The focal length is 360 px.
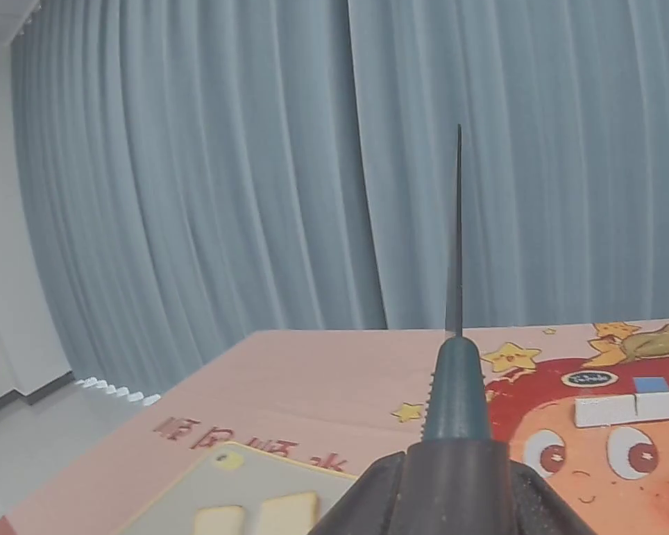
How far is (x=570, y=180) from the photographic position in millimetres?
813

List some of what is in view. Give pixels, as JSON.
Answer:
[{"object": "dark knife", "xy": [455, 232]}]

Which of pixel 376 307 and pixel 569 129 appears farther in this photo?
pixel 376 307

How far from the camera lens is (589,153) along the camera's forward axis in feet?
2.52

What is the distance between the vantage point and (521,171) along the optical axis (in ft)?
2.88

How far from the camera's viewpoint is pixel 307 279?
4.309ft

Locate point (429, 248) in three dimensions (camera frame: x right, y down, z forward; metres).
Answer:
(0.285, -0.060, 1.079)

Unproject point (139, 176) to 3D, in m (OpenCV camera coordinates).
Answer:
(-0.950, -0.422, 1.706)

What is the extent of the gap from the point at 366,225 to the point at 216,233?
698 millimetres

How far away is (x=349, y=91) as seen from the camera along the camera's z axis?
1.08 m

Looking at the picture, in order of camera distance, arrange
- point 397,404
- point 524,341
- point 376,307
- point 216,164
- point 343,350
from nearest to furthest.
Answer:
1. point 397,404
2. point 524,341
3. point 343,350
4. point 376,307
5. point 216,164

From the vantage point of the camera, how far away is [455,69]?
927 millimetres

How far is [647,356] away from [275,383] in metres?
0.53

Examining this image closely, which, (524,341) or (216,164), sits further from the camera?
(216,164)

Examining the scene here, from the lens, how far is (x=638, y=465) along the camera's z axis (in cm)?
20.4

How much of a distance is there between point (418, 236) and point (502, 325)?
39.0cm

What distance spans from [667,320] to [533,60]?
2.539 feet

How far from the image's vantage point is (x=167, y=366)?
2027 millimetres
